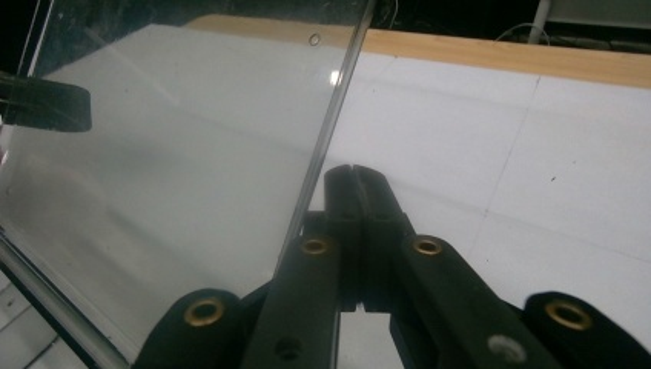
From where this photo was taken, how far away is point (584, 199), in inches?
6.9 in.
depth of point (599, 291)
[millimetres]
141 mm.
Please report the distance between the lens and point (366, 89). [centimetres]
27.9 cm.
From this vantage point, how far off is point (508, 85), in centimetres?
25.6 cm.
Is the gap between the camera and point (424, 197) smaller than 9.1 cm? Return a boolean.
False
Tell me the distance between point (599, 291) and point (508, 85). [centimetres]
17.0 cm.
